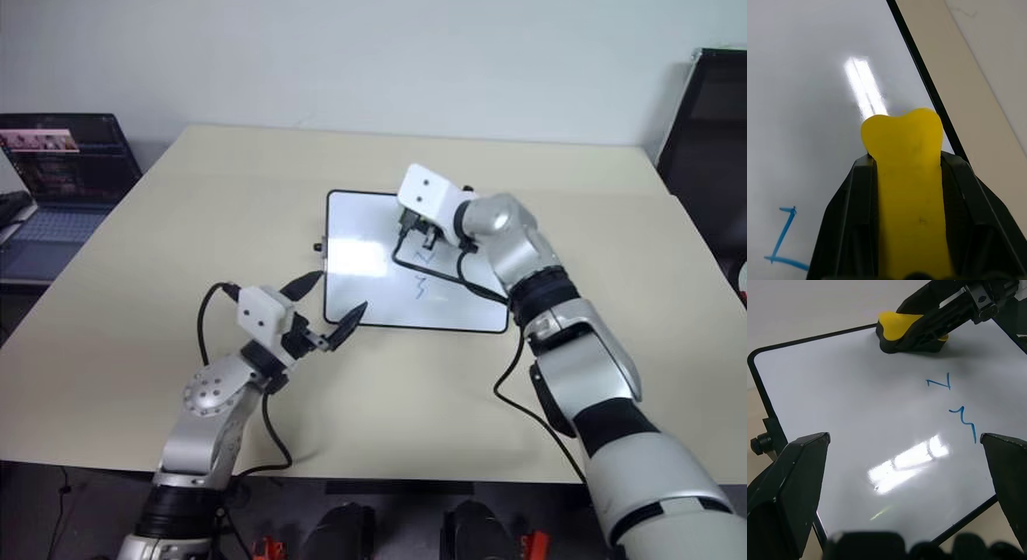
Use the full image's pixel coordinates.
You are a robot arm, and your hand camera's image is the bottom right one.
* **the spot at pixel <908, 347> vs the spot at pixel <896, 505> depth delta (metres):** 0.068
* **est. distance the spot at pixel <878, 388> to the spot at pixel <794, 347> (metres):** 0.085
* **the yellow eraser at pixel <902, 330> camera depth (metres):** 0.218
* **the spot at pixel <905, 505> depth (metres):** 0.157
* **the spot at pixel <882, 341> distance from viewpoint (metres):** 0.222
